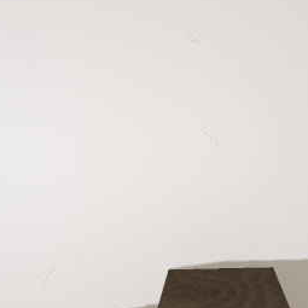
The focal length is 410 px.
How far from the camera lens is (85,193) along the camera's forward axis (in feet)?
0.429

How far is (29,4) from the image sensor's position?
128 mm

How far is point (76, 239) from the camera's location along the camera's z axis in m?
0.133

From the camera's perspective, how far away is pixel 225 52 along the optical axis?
12.1 centimetres

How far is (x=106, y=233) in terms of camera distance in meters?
0.131

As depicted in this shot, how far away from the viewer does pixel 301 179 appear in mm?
121

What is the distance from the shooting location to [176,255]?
5.06 inches
